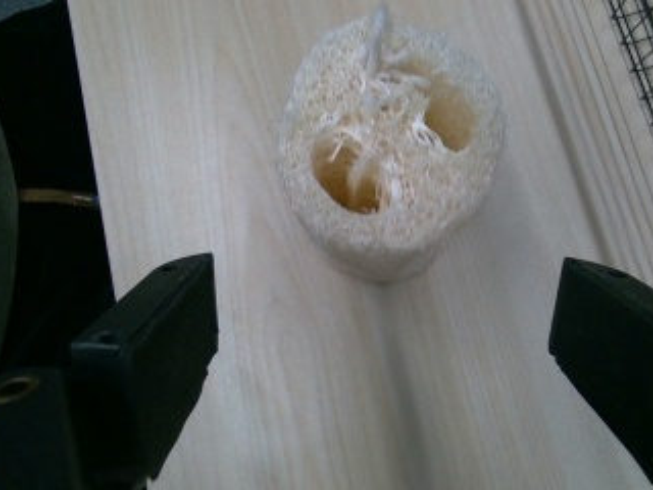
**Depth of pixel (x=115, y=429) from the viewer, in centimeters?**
Depth: 6.6 centimeters.

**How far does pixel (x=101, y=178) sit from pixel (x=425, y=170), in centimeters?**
16.1 centimeters or so.

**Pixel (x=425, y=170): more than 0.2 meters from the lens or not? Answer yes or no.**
No

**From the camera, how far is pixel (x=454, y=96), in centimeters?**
That's 11.4 centimeters.

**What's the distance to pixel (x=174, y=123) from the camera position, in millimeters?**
The camera is 209 millimeters from pixel (x=174, y=123).

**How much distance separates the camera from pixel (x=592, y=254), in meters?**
Roughly 0.181 meters.

